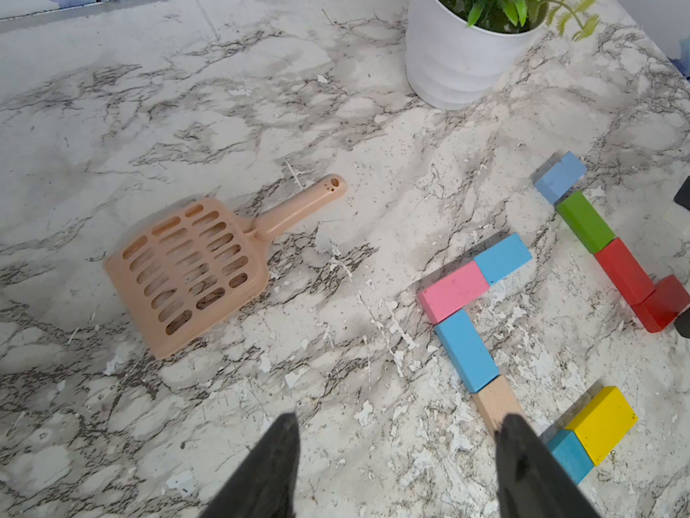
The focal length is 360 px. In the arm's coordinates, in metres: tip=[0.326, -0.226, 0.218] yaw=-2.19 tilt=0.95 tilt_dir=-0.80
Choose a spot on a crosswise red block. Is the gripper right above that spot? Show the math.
Crosswise red block: pixel (663, 303)
Where the gripper would land: (333, 418)
Offset right in the image ≈ 0.322 m
Offset up in the image ≈ 0.094 m
Image right, in the arm's axes = (cos(yaw), sin(yaw)) = (cos(-2.19), sin(-2.19)) = (-0.580, -0.814)
Image up, in the arm's axes = (-sin(yaw), cos(yaw)) = (0.814, -0.580)
Move = offset right × image right + offset up × image up = 0.322 × (-0.580, -0.814) + 0.094 × (0.814, -0.580) = (-0.110, -0.317) m
Target = tip + move = (0.326, -0.226) + (-0.110, -0.317) = (0.216, -0.543) m
Distance to move = √((-0.110)² + (-0.317)²) = 0.336 m
Lined up (within 0.02 m)? 0.336 ≥ 0.02, so no
